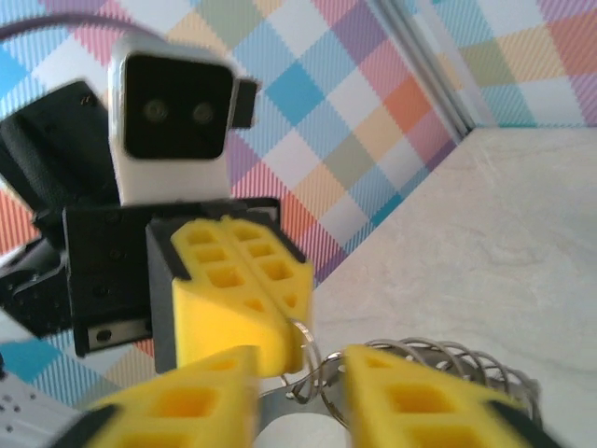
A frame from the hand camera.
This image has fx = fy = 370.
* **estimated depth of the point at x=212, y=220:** 146 millimetres
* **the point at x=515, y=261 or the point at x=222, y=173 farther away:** the point at x=515, y=261
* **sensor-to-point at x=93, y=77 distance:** 589 millimetres
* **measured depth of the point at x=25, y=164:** 193 millimetres
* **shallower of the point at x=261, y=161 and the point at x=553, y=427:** the point at x=553, y=427
